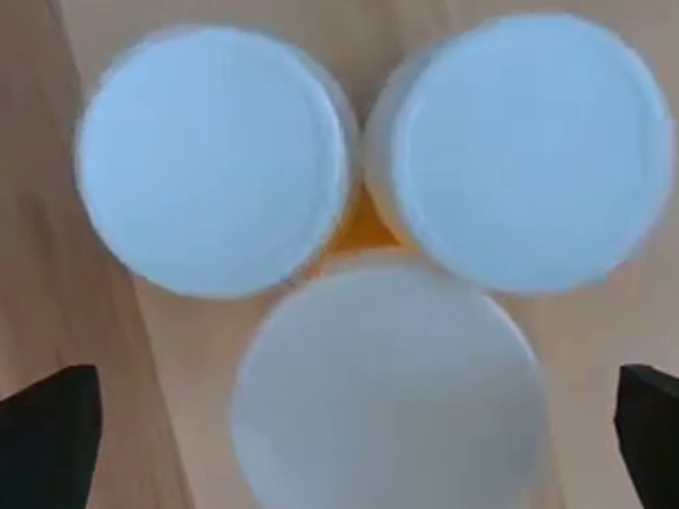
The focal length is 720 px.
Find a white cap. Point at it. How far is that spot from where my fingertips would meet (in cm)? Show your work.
Where the fingertips would meet: pixel (369, 390), depth ≈ 10.9 cm
White cap: pixel (217, 133), depth ≈ 9.1 cm
Forward = object depth - fingertip depth = 9.1 - 10.9 = -1.8 cm
Right of the fingertips ≈ -2.1 cm
Down from the fingertips ≈ -3.6 cm
Distance = sqrt(forward^2 + right^2 + down^2) = sqrt((-1.8)^2 + (-2.1)^2 + (-3.6)^2) = 4.5 cm
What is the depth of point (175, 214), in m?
0.094
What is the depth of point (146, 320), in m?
0.170
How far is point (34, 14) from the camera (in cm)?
15.9
